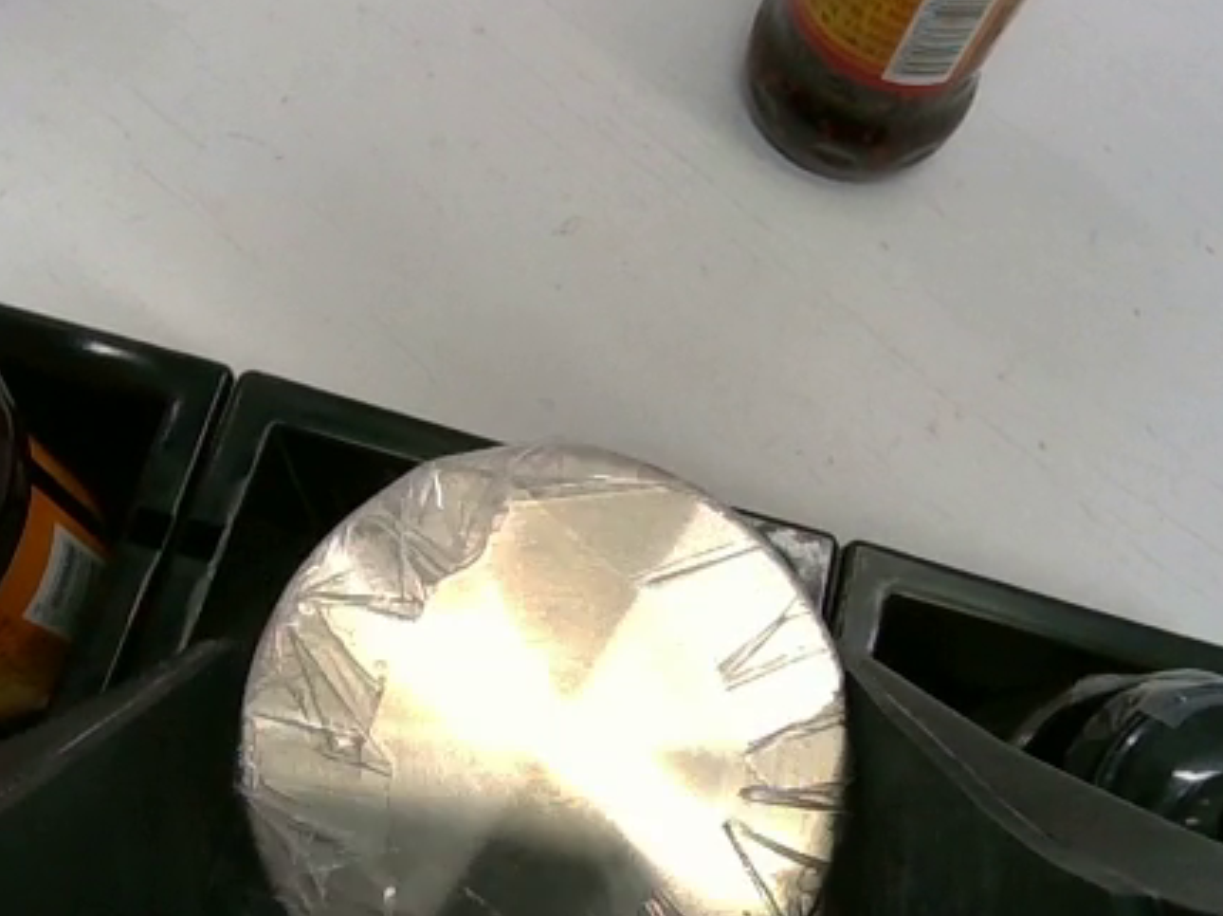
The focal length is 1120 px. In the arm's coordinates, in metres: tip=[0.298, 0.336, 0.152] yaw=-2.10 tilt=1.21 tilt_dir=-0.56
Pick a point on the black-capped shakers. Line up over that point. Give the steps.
Black-capped shakers: pixel (1184, 735)
Spot straight below the gripper: (525, 675)
Error right in the picture ~ 0.104 m
Error up in the picture ~ -0.004 m
Picture right, in the arm's axes = (cos(yaw), sin(yaw)) = (cos(-2.10), sin(-2.10)) = (-0.505, -0.863)
Picture up, in the arm's axes = (-sin(yaw), cos(yaw)) = (0.863, -0.505)
Move = error right * picture right + error up * picture up = 0.104 * (-0.505, -0.863) + (-0.004) * (0.863, -0.505) = (-0.056, -0.088) m
Target = tip + move = (0.298, 0.336) + (-0.056, -0.088) = (0.242, 0.248) m
Length of the move = sqrt((-0.056)**2 + (-0.088)**2) = 0.104 m
Lined up already (within 0.02 m)? 0.104 >= 0.02, so no
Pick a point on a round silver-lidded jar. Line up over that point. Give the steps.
Round silver-lidded jar: pixel (538, 749)
Spot straight below the gripper: (525, 675)
Error right in the picture ~ 0.001 m
Error up in the picture ~ -0.013 m
Picture right, in the arm's axes = (cos(yaw), sin(yaw)) = (cos(-2.10), sin(-2.10)) = (-0.505, -0.863)
Picture up, in the arm's axes = (-sin(yaw), cos(yaw)) = (0.863, -0.505)
Move = error right * picture right + error up * picture up = 0.001 * (-0.505, -0.863) + (-0.013) * (0.863, -0.505) = (-0.012, 0.006) m
Target = tip + move = (0.298, 0.336) + (-0.012, 0.006) = (0.286, 0.342) m
Length of the move = sqrt((-0.012)**2 + 0.006**2) = 0.013 m
Lined up already (within 0.02 m)? 0.013 < 0.02, so yes
